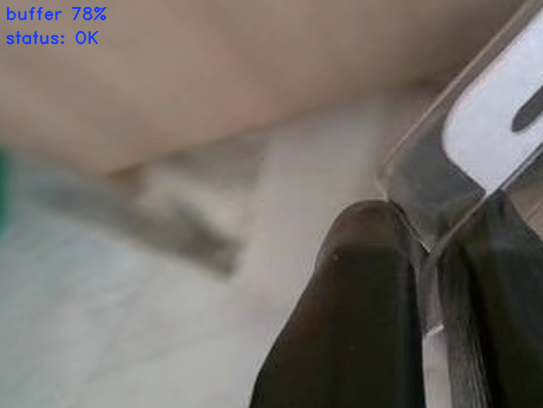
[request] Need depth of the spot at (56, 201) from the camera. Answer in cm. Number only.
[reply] 88.4
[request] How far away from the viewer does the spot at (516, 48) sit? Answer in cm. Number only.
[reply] 7.3
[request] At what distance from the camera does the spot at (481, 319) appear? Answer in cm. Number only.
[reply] 6.5
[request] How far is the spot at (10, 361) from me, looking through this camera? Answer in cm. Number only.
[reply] 86.9
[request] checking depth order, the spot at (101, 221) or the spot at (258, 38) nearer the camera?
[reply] spot at (258, 38)
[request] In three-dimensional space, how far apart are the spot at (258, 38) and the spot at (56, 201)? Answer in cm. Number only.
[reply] 44.4
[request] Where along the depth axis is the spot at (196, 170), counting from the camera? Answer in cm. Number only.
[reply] 83.7
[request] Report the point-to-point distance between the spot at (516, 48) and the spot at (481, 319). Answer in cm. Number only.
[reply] 3.2
